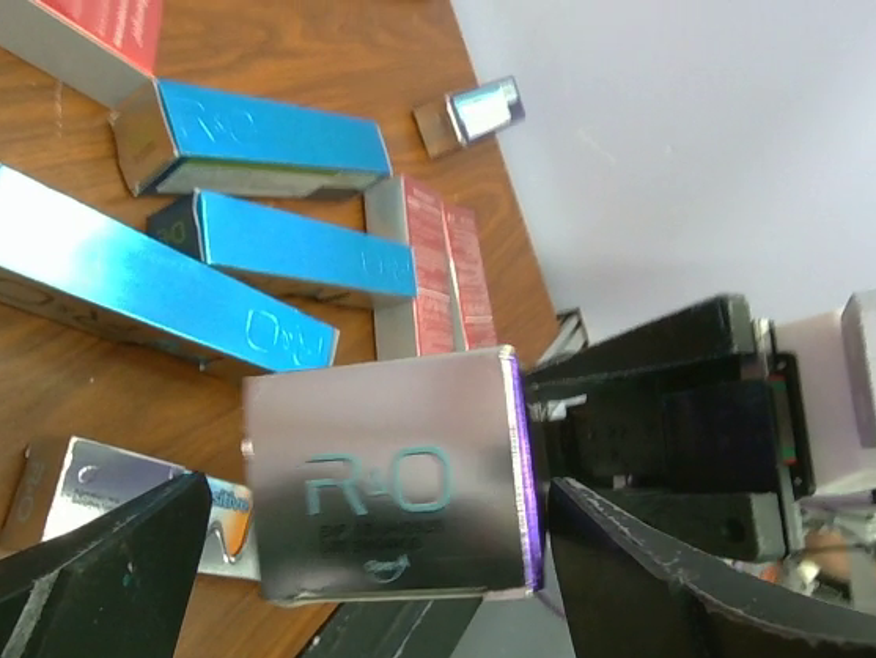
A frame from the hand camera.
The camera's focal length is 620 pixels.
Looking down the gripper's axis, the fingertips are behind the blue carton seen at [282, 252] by 20.9 centimeters.
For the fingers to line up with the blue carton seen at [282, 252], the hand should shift 6.3 centimeters left.
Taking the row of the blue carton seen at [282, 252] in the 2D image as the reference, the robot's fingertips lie below it.
